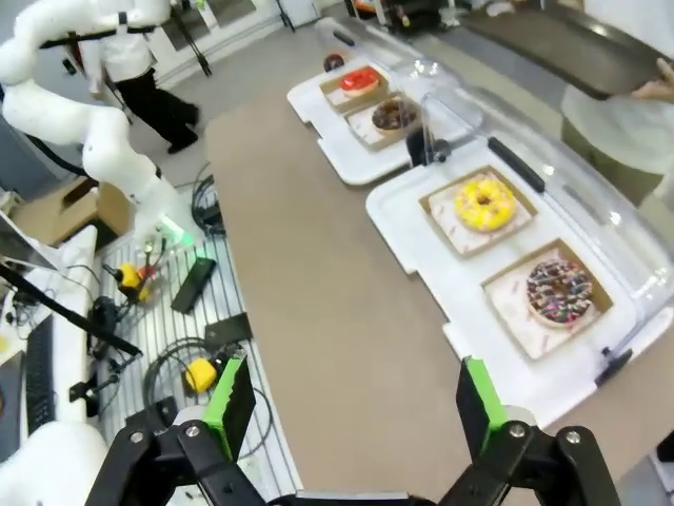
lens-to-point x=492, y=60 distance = 225.6 centimeters
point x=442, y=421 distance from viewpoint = 44.0 centimeters
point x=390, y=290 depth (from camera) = 56.3 centimeters
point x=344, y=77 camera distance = 88.5 centimeters
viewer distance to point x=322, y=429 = 47.9 centimeters
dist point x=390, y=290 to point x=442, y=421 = 20.6 centimeters
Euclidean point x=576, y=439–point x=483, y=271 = 46.3 centimeters
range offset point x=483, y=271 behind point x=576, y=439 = 43.9 centimeters
